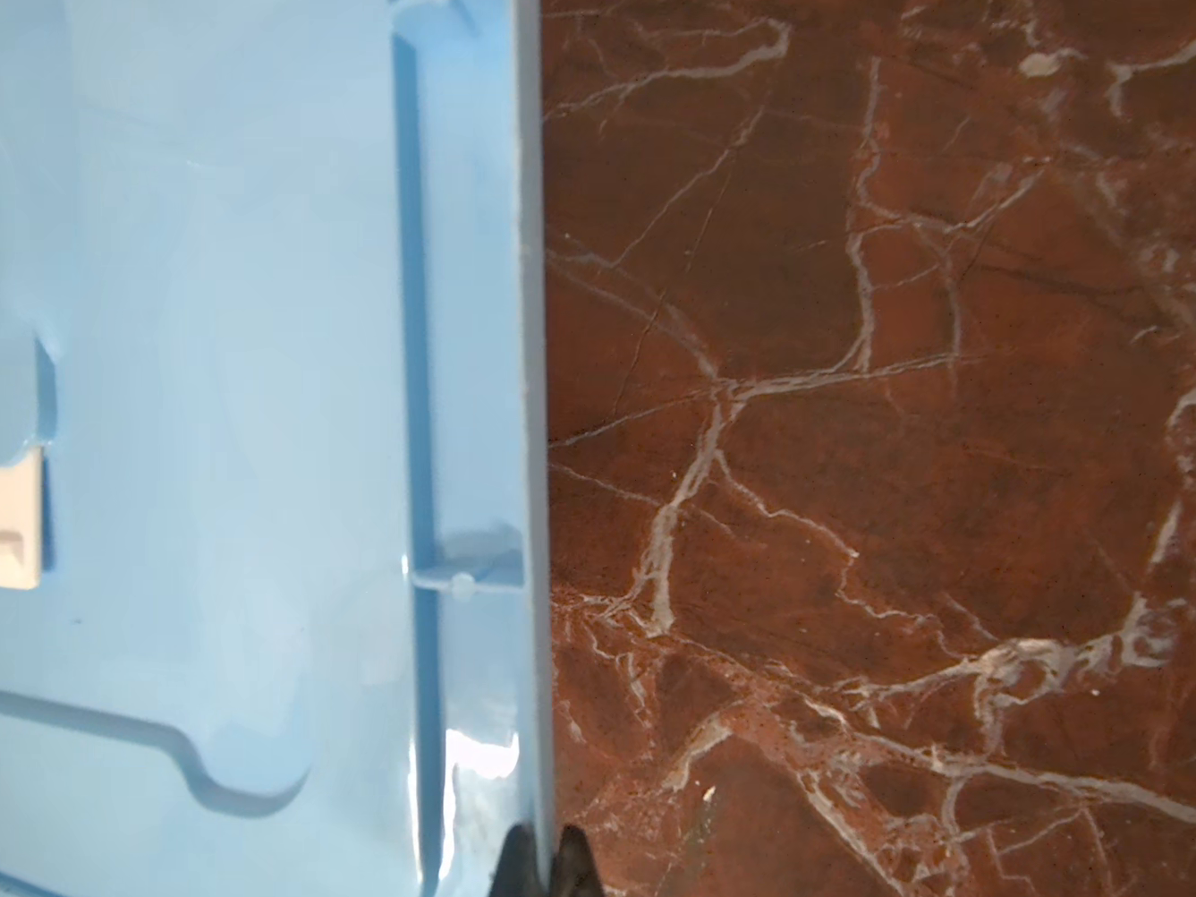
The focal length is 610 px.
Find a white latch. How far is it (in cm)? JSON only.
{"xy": [13, 530], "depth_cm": 14.4}
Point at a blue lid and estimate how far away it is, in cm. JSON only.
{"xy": [126, 224], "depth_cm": 12.8}
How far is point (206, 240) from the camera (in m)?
0.120
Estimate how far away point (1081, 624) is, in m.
0.205
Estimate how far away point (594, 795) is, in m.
0.213
